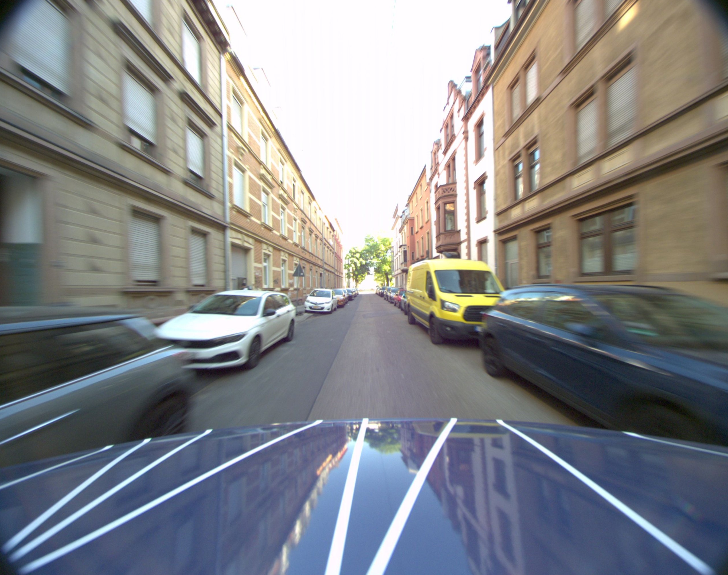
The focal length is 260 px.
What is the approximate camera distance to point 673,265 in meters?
5.36

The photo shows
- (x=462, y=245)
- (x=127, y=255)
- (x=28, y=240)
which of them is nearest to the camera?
(x=28, y=240)

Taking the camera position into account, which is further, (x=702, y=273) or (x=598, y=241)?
(x=598, y=241)

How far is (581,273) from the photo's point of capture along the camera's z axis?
312 inches

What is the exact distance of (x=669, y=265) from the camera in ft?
17.8

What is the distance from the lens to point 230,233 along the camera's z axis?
1087 cm

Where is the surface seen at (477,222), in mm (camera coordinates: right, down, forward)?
(6529, -3741, 14980)

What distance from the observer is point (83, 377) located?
2018 mm

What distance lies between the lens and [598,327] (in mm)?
2549

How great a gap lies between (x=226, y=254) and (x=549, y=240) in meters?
12.6

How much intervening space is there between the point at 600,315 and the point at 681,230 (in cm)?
492

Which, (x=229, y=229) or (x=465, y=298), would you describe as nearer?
(x=465, y=298)

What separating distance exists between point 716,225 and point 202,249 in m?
13.0

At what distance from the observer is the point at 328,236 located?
39.5m

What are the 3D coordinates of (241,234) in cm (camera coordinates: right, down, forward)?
(-544, -234, 1162)

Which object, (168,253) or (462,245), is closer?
(168,253)

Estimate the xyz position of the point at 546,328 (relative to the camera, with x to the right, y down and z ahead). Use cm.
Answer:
(228, 51, 324)

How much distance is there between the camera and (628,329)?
2467mm

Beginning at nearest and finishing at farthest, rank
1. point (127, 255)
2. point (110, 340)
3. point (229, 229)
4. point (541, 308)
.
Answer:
point (110, 340), point (541, 308), point (127, 255), point (229, 229)

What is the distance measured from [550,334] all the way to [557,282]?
7.10m

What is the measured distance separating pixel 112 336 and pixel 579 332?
14.4ft

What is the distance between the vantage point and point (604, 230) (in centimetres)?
710

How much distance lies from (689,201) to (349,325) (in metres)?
10.1
